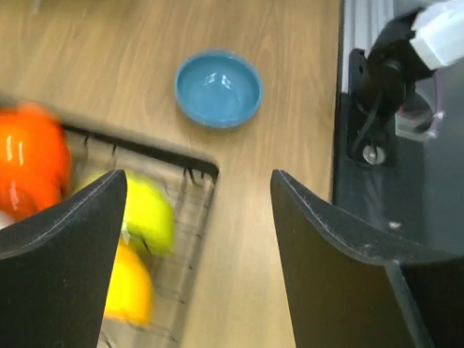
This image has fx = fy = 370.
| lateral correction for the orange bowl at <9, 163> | left |
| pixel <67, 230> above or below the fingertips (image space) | below |
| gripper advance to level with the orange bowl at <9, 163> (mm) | 114 |
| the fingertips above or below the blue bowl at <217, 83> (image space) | below |
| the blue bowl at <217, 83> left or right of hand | right |
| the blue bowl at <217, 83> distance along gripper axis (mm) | 312 |
